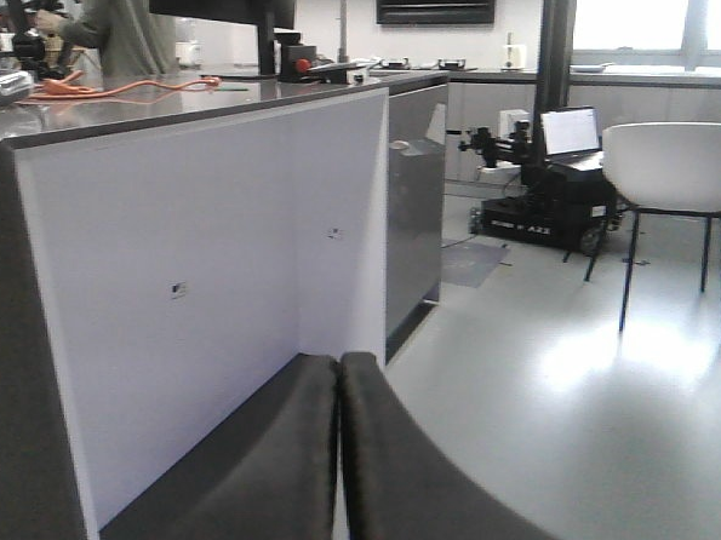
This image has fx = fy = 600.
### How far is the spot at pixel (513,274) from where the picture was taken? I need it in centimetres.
287.8 cm.

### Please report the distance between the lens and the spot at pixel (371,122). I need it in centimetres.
169.7 cm.

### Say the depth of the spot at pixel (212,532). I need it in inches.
2.5 in.

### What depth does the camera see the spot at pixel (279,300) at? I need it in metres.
1.896 m.

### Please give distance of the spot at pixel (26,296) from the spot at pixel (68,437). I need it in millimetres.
207 mm.

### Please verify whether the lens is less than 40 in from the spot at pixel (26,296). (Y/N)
Y.

